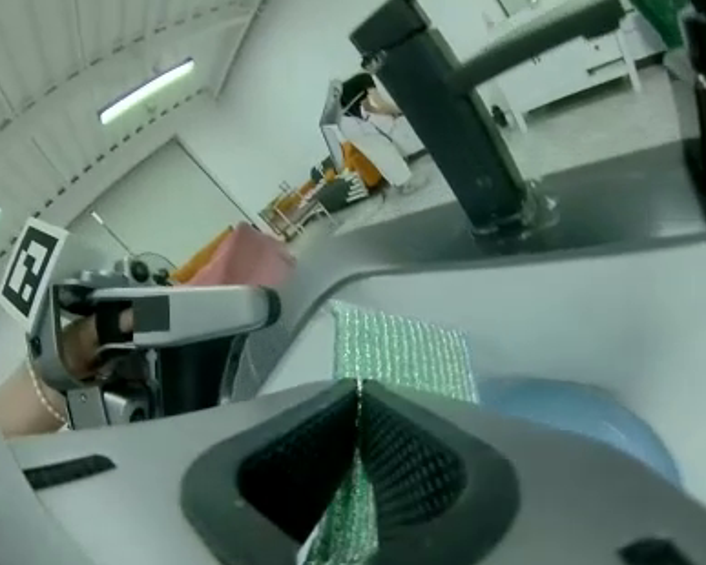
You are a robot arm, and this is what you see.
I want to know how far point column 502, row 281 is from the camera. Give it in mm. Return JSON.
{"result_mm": 198}
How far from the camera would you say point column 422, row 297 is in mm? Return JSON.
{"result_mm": 269}
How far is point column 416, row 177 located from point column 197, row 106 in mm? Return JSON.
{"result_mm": 3790}
